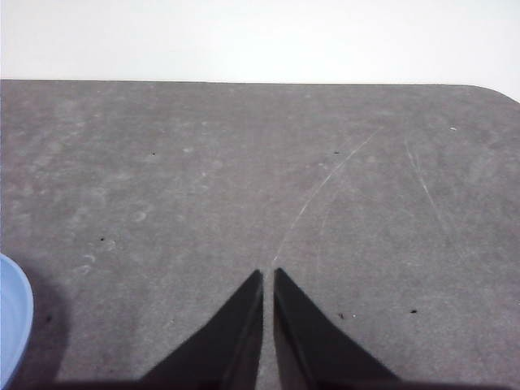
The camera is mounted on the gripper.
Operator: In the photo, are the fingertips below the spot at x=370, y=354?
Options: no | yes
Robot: no
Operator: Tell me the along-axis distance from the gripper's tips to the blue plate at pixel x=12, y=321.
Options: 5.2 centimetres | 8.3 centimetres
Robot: 8.3 centimetres
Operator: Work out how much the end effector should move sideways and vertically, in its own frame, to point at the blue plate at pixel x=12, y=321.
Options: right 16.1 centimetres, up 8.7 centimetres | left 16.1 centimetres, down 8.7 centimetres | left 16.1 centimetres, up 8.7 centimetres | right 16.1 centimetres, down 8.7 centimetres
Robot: left 16.1 centimetres, down 8.7 centimetres
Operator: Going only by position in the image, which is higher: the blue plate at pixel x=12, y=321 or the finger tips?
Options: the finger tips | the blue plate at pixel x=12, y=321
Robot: the finger tips
